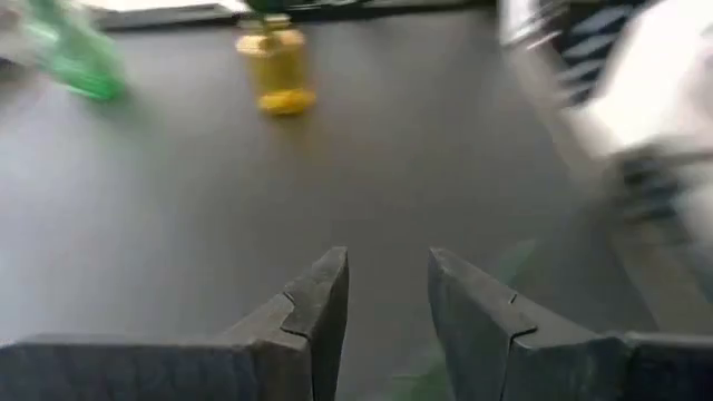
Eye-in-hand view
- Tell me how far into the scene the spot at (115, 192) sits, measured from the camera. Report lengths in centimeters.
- Looks like 36.6 centimeters.
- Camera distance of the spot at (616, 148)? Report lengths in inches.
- 13.3 inches from the camera.
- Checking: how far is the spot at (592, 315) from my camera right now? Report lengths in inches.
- The depth is 9.4 inches.
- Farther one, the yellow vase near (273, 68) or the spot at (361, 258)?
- That would be the yellow vase near (273, 68).
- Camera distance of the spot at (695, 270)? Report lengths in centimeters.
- The depth is 25.1 centimeters.
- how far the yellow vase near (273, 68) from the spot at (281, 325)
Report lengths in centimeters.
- Close to 37.4 centimeters.
